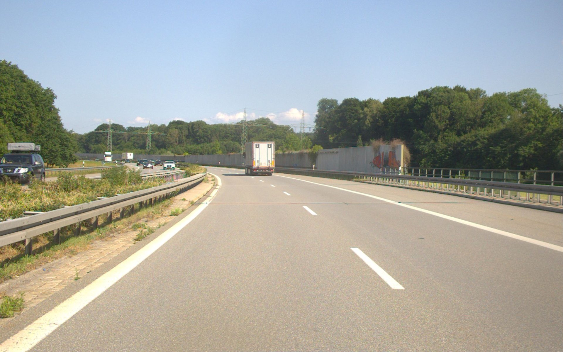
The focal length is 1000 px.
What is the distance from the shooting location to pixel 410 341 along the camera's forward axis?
28.5 feet

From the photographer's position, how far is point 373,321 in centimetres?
969

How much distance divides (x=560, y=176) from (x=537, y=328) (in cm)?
2891

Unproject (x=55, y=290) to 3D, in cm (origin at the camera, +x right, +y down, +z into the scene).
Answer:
(-271, 142, 1217)

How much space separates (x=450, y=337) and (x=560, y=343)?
926 millimetres

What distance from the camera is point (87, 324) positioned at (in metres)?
9.54

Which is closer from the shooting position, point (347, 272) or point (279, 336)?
point (279, 336)

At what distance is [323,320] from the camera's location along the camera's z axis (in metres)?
9.80

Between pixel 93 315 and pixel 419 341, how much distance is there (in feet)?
11.2

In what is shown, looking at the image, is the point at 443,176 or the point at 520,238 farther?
the point at 443,176

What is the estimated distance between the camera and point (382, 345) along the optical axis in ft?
27.6

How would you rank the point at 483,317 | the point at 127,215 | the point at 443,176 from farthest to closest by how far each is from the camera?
the point at 443,176 → the point at 127,215 → the point at 483,317

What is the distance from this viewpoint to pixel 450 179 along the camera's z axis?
51462 millimetres

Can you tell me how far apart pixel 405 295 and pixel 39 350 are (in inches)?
192

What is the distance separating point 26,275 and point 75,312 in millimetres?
3399

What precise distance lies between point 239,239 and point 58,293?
8.19 meters

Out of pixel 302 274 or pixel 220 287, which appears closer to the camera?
pixel 220 287

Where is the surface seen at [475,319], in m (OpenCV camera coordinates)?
(1.93, 1.43, 9.87)

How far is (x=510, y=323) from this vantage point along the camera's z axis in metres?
9.62

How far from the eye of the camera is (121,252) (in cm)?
1703

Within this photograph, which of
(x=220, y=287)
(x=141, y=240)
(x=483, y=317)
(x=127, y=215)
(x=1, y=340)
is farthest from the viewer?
(x=127, y=215)

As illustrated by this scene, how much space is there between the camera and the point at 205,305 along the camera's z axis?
1076 cm

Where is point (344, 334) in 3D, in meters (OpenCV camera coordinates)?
(0.59, 1.46, 9.11)
